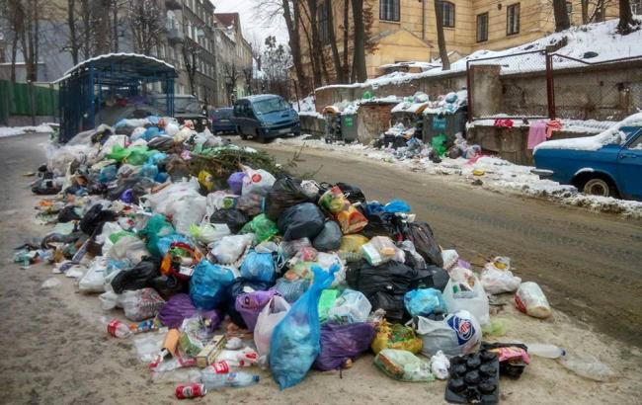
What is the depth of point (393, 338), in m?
3.85
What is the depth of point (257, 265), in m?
4.55
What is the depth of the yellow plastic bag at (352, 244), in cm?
498.4
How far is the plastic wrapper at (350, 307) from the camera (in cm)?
399.0
